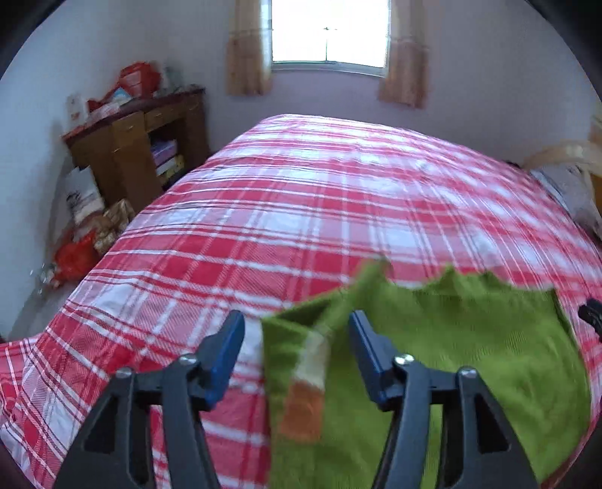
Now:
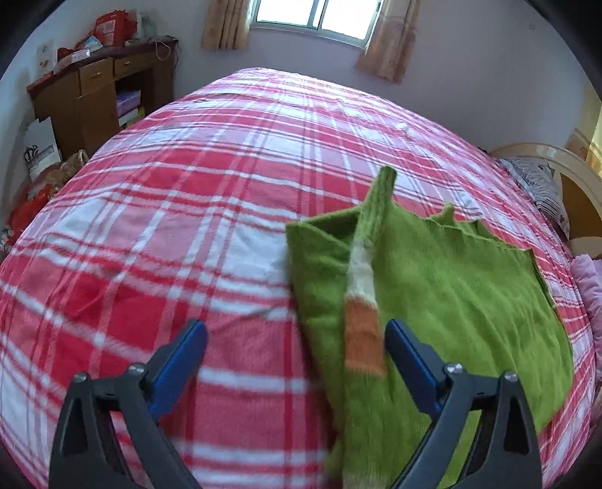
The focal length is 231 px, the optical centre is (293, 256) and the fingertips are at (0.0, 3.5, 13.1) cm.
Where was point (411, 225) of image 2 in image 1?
[394, 303]
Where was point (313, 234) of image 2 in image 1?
[277, 330]
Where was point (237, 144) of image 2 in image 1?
[241, 227]
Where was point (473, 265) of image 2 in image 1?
[470, 330]
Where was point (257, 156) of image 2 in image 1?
[257, 240]
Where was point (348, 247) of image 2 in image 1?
[310, 338]
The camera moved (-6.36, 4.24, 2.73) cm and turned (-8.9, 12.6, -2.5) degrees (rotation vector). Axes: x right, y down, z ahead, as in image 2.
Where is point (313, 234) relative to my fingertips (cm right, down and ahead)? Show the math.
Same point in image 1: (277, 330)
Lens distortion: small
Without the rotation = (277, 330) rotated by (8.9, -12.6, 2.5) degrees = (223, 292)
Shift in x = 223 - 313 = -90 px
Pixels from centre = 223 - 293 = -70 px
Depth = (focal length * move right - pixels from centre * move ahead) / shift = (231 * (-6.36) - (-70) * 2.73) / (-90) = (-1469.16 - (-191.1)) / (-90) = -1278.06 / (-90) = 14.2 cm
Right of the camera = (x - centre x) * depth / focal length = (313 - 293) * 14.2 / 231 = 1.2 cm
Down from the camera = (y - centre y) * depth / focal length = (234 - 256) * 14.2 / 231 = -1.4 cm
From the fingertips = (right, down, depth) - fingertips = (1.2, -1.4, 14.2) - (0.0, 3.5, 13.1) = (1.2, -4.9, 1.1) cm
Between the fingers? no
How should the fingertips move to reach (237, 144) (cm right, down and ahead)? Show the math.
Same point in image 1: (241, 227)
Lens distortion: too large to triangulate
Depth by eye: about 23.8 cm
Right of the camera: about -6.5 cm
Down from the camera: about -12.9 cm
From the fingertips = (right, down, depth) - fingertips = (-6.5, -12.9, 23.8) - (0.0, 3.5, 13.1) = (-6.5, -16.4, 10.7) cm
Between the fingers? no
